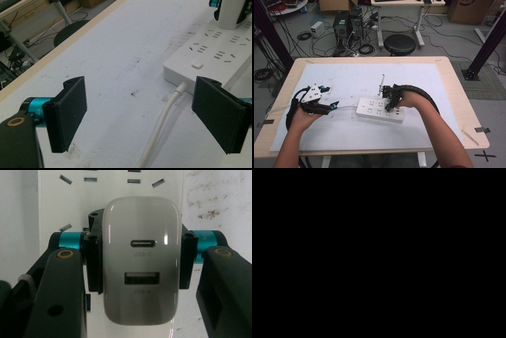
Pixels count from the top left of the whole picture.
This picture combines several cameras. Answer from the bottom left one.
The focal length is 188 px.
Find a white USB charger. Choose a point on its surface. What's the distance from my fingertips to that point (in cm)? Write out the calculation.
Where the fingertips would meet: at (132, 245), depth: about 11.2 cm
White USB charger: at (141, 260), depth: about 7.8 cm
Ahead = object depth - fingertip depth = 7.8 - 11.2 = -3.4 cm
Right of the fingertips: about 0.1 cm
Down from the fingertips: about 0.4 cm
Straight-line distance = sqrt(ahead^2 + right^2 + down^2) = sqrt((-3.4)^2 + 0.1^2 + 0.4^2) = 3.4 cm
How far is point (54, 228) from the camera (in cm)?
11.2
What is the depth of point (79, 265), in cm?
6.8
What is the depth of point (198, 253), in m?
0.08
